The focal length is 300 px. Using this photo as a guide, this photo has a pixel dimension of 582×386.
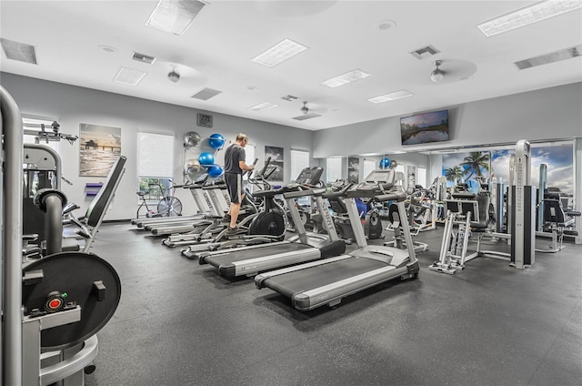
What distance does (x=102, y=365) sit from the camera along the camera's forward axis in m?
1.79

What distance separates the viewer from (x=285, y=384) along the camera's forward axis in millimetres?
1637

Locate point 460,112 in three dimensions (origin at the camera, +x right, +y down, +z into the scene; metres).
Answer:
(4.47, -2.12, 7.86)

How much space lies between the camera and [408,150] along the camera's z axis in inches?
357

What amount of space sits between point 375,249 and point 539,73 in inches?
203

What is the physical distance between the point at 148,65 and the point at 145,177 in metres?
3.43

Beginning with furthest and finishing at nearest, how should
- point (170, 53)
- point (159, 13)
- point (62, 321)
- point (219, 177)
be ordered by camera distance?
point (219, 177)
point (170, 53)
point (159, 13)
point (62, 321)

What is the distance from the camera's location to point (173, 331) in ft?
7.29

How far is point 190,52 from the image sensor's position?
518 centimetres

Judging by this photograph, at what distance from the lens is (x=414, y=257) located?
351cm

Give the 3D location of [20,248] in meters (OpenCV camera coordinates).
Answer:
(-0.86, 0.18, 0.95)

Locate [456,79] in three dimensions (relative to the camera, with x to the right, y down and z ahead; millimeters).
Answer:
(3312, -2259, 5953)

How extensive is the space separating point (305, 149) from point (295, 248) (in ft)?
26.4

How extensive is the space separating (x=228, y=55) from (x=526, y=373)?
5.56m

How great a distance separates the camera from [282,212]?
5.24m

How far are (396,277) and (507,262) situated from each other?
7.66ft

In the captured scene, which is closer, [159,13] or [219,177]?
[159,13]

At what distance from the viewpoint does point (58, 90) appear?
700cm

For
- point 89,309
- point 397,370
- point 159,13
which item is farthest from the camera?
point 159,13

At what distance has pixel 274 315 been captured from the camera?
8.29ft

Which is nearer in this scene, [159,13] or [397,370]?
[397,370]

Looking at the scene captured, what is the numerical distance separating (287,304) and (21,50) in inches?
253

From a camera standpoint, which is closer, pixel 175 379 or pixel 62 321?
pixel 62 321
